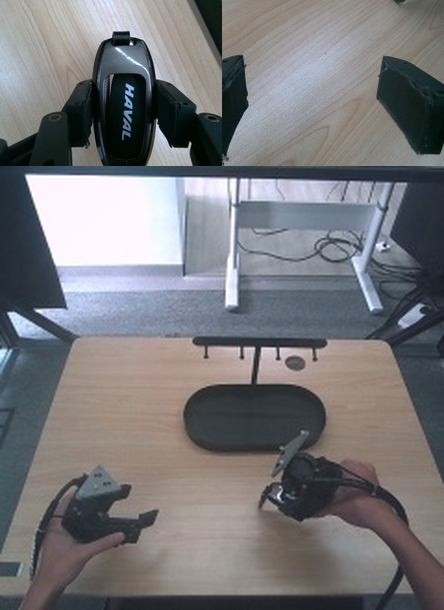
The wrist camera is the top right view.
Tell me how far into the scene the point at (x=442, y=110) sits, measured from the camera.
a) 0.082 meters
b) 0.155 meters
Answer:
a) 0.082 meters
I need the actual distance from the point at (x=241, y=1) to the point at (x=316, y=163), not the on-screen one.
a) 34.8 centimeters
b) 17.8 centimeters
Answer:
b) 17.8 centimeters
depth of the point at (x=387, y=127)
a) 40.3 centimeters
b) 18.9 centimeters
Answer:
b) 18.9 centimeters
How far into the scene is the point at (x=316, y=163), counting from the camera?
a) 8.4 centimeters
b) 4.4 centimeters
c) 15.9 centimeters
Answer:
c) 15.9 centimeters
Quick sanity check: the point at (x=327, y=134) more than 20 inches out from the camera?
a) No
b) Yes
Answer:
a) No
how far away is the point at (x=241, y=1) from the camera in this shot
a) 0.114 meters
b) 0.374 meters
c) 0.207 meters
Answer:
c) 0.207 meters
